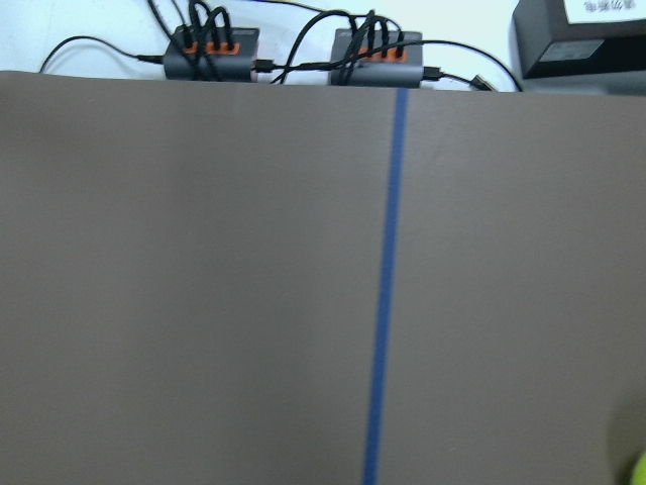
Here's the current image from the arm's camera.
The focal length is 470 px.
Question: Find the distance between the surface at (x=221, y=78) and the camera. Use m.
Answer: 0.454

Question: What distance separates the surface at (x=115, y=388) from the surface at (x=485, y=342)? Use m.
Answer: 0.287

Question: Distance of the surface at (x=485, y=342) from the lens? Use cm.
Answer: 35.7

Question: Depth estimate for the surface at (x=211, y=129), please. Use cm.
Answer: 39.6

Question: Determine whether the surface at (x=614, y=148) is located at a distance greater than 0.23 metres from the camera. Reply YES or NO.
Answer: YES.

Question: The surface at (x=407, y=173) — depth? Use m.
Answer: 0.382

